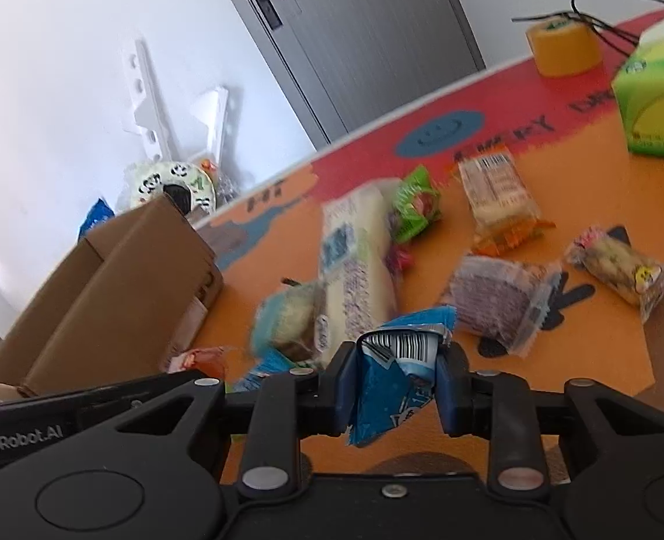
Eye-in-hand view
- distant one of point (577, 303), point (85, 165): point (85, 165)
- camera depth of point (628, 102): 8.4 inches
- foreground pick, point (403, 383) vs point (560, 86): point (403, 383)
